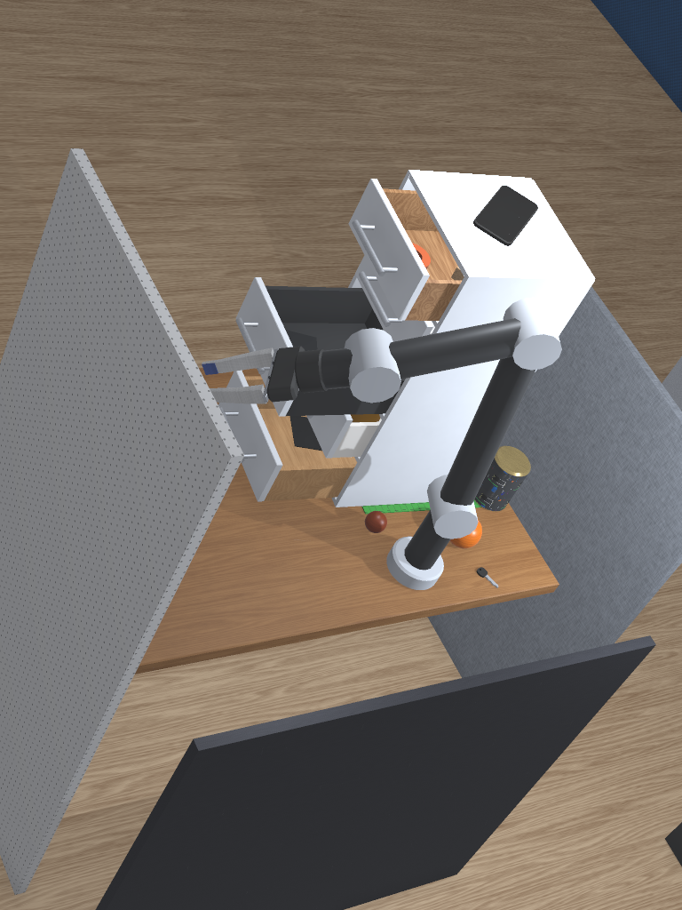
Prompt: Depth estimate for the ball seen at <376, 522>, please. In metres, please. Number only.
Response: 2.83

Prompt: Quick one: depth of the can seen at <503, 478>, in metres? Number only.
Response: 2.94

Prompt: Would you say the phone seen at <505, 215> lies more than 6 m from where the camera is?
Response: no

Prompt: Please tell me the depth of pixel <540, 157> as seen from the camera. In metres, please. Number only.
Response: 5.37

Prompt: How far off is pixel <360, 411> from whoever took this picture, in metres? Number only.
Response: 2.69

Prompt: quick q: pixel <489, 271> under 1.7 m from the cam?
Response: no

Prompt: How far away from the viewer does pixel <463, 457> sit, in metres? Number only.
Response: 2.60

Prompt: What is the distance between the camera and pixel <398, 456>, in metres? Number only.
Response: 2.80

